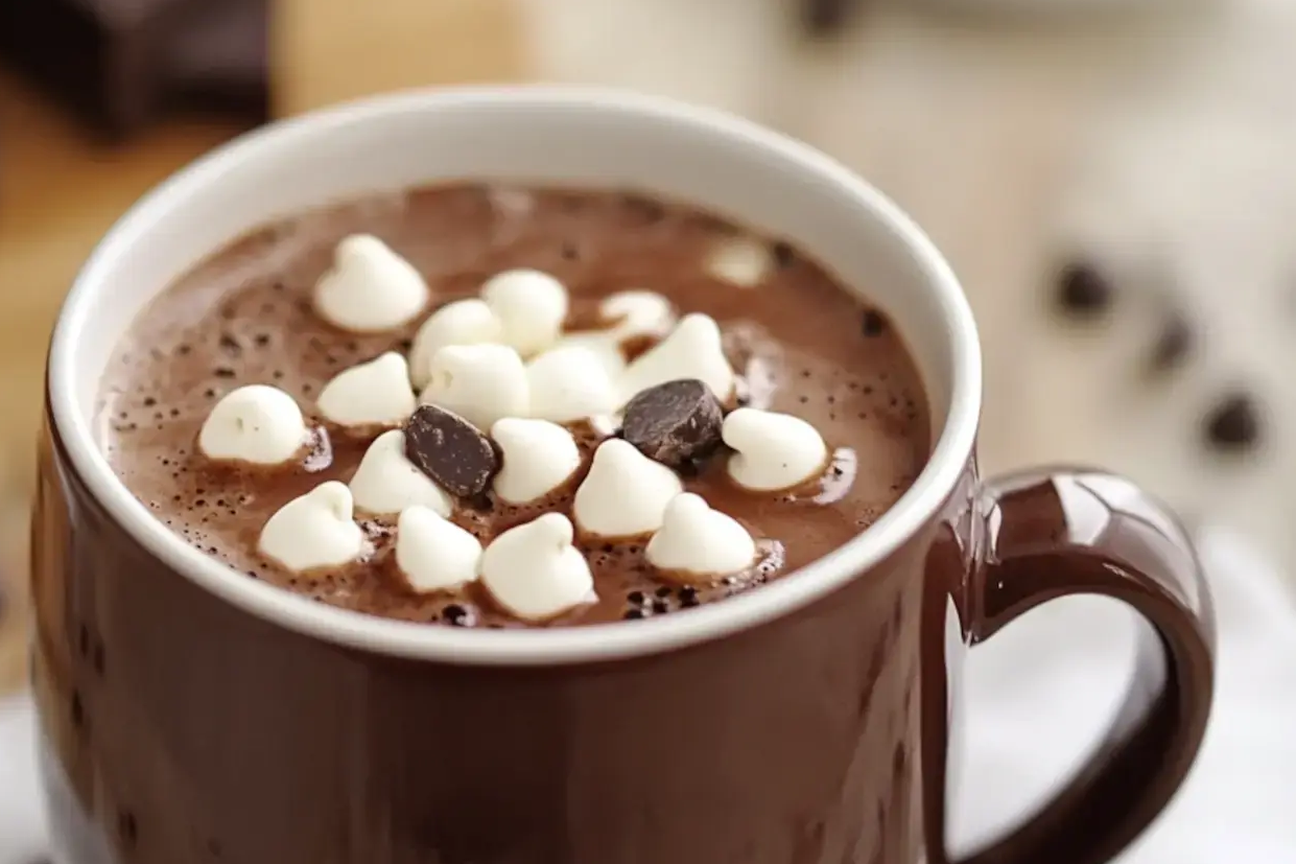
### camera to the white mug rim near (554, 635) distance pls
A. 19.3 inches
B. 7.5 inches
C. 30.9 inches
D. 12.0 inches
D

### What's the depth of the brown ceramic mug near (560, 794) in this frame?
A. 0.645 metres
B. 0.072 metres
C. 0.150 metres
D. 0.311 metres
D

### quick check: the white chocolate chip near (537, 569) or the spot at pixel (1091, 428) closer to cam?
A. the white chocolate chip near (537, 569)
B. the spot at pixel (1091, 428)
A

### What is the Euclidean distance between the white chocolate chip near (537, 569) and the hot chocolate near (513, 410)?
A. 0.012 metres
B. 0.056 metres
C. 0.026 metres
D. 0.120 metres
C

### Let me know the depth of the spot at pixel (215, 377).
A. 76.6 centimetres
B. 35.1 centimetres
B

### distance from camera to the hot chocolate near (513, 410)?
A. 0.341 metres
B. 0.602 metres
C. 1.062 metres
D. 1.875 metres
A

